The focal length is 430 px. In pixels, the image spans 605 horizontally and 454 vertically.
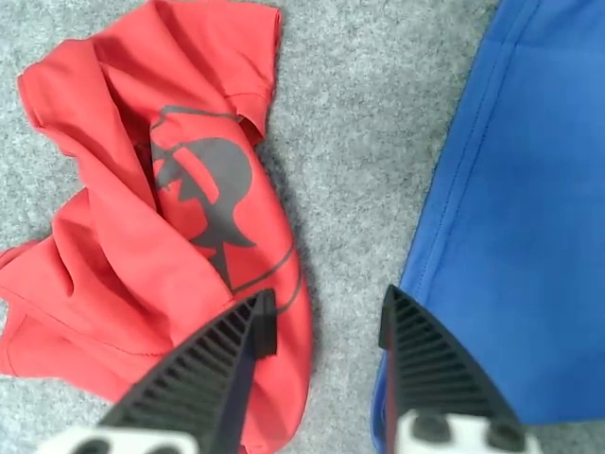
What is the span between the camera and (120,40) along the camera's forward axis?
21.9cm

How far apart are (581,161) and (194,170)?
20.0cm

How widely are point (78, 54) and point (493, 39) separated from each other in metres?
0.200

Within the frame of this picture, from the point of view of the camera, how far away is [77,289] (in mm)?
197

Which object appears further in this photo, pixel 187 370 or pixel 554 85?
pixel 554 85

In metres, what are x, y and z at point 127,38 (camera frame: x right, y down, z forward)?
(-0.089, -0.097, 0.219)

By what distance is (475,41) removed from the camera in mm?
226

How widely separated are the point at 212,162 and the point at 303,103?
0.205ft

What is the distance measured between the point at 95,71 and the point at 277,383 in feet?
0.568

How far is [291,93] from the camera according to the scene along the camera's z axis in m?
0.235

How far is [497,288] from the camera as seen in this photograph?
23.0 centimetres

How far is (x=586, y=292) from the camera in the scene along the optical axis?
0.227 m

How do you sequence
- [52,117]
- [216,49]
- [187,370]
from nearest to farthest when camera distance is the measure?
[187,370] → [52,117] → [216,49]

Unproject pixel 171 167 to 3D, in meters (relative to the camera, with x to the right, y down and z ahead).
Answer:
(-0.063, -0.029, 0.209)

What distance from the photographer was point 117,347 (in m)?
0.203

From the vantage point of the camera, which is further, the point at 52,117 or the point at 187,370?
the point at 52,117

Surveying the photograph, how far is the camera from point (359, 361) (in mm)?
242

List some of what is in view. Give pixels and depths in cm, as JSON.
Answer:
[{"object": "red shirt", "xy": [142, 236], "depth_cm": 20.0}]
